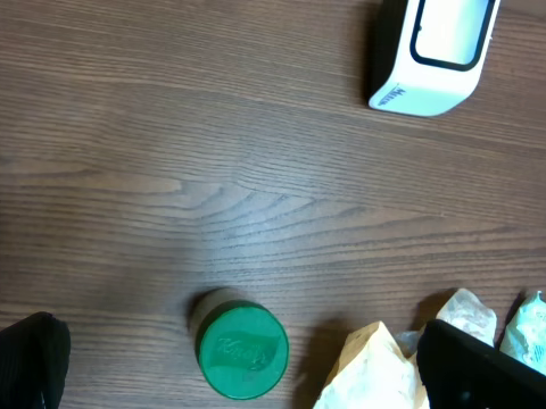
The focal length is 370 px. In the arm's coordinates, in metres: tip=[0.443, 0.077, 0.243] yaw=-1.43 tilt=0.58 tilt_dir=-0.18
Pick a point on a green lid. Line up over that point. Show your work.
Green lid: pixel (243, 341)
Spot straight below the gripper: (182, 267)
Offset right in the picture ≈ 0.039 m
Offset up in the picture ≈ -0.046 m
Picture right, in the arm's axes = (cos(yaw), sin(yaw)) = (cos(-1.43), sin(-1.43)) = (0.140, -0.990)
Picture up, in the arm's axes = (-sin(yaw), cos(yaw)) = (0.990, 0.140)
Move = offset right × picture right + offset up × picture up = 0.039 × (0.140, -0.990) + (-0.046) × (0.990, 0.140) = (-0.040, -0.045) m
Target = tip + move = (0.443, 0.077) + (-0.040, -0.045) = (0.403, 0.032) m
Distance to move = √((-0.040)² + (-0.045)²) = 0.060 m
Lined up already (within 0.02 m)? 0.060 ≥ 0.02, so no
